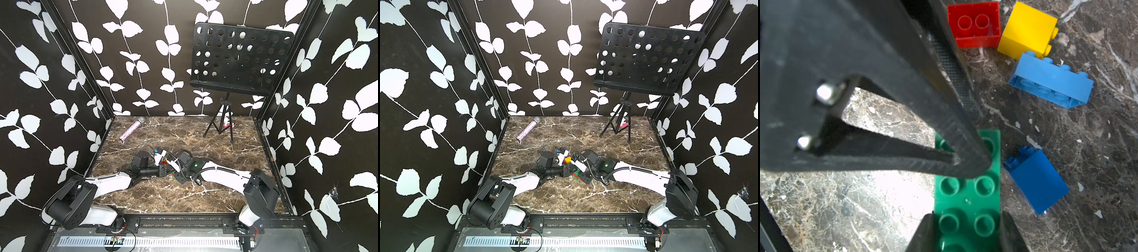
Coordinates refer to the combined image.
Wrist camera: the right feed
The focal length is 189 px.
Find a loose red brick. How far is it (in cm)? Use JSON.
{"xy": [975, 24], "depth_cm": 17.4}
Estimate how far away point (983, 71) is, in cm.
19.3
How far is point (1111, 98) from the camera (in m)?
0.19
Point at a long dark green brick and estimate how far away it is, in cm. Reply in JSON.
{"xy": [968, 204], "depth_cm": 8.9}
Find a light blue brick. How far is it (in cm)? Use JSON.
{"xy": [1051, 82], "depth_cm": 15.8}
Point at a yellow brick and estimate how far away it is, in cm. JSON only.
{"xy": [1026, 29], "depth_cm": 16.3}
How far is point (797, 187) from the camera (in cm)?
18.7
